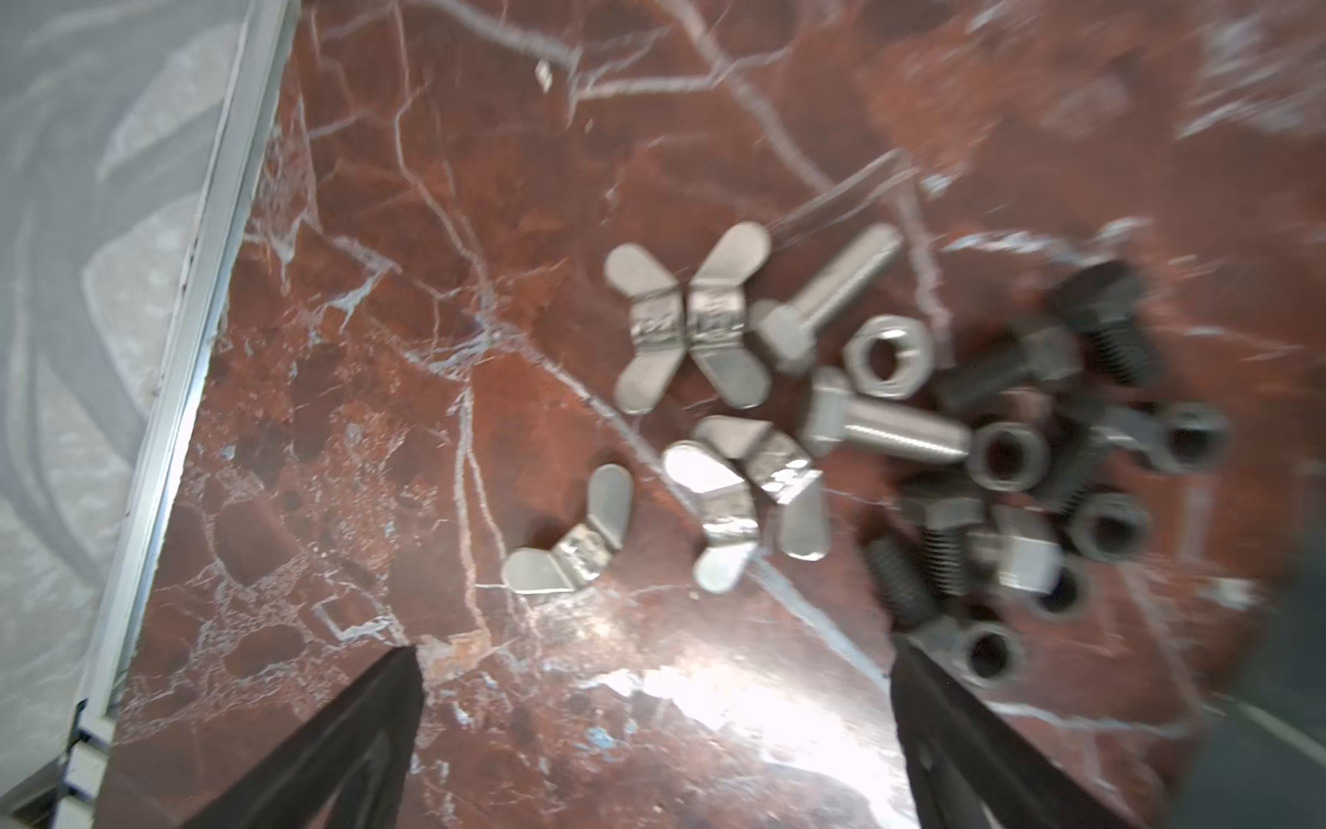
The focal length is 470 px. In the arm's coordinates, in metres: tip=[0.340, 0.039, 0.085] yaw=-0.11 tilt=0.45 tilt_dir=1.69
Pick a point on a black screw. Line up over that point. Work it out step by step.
Black screw: at (1098, 298)
Going straight down, the gripper lands at: (679, 555)
Error right in the picture ≈ 0.119 m
Error up in the picture ≈ 0.079 m
Picture right, in the arm's axes = (cos(yaw), sin(yaw)) = (cos(-0.11), sin(-0.11)) = (0.994, -0.110)
Picture up, in the arm's axes = (-sin(yaw), cos(yaw)) = (0.110, 0.994)
Move = error right * picture right + error up * picture up = 0.119 * (0.994, -0.110) + 0.079 * (0.110, 0.994) = (0.127, 0.065) m
Target = tip + move = (0.340, 0.039) + (0.127, 0.065) = (0.467, 0.104) m
Distance to move = sqrt(0.127^2 + 0.065^2) = 0.143 m
Already lined up (within 0.02 m)? 0.143 >= 0.02, so no
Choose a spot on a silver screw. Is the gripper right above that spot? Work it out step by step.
Silver screw: at (895, 430)
Going straight down, the gripper lands at: (679, 555)
Error right in the picture ≈ 0.068 m
Error up in the picture ≈ 0.044 m
Picture right, in the arm's axes = (cos(yaw), sin(yaw)) = (cos(-0.11), sin(-0.11)) = (0.994, -0.110)
Picture up, in the arm's axes = (-sin(yaw), cos(yaw)) = (0.110, 0.994)
Move = error right * picture right + error up * picture up = 0.068 * (0.994, -0.110) + 0.044 * (0.110, 0.994) = (0.072, 0.036) m
Target = tip + move = (0.340, 0.039) + (0.072, 0.036) = (0.412, 0.075) m
Distance to move = sqrt(0.072^2 + 0.036^2) = 0.080 m
Lined up (within 0.02 m)? 0.080 >= 0.02, so no
